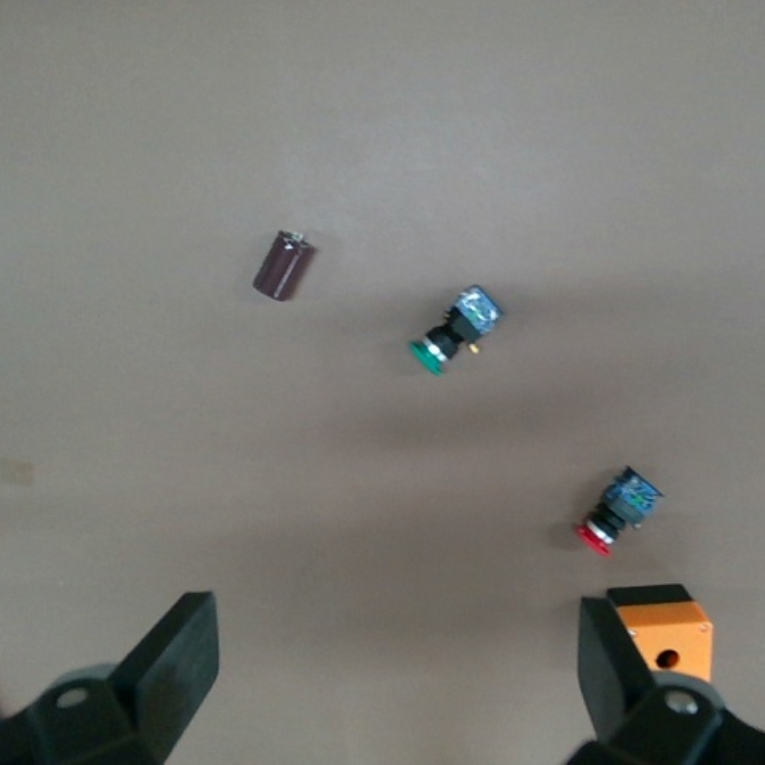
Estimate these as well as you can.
> Quick sanity check: is the green-capped switch at (456, 332) closer than 70 cm to the end effector tips?
yes
> What would it take, sideways and vertically, for the arm to point at the orange box at (660, 628)?
For the TCP to aim directly at the orange box at (660, 628), the required in-plane correction is 20 cm right and 19 cm down.
> Estimate how far the red-capped switch at (617, 512) sits to the left or right of the gripper tips.
The off-center distance of the red-capped switch at (617, 512) from the gripper centerline is 17 cm right.
> Please estimate how far the red-capped switch at (617, 512) lies ahead of the gripper tips along its pointing axis.
In the gripper's forward direction, the gap from the tips to the red-capped switch at (617, 512) measures 37 cm.
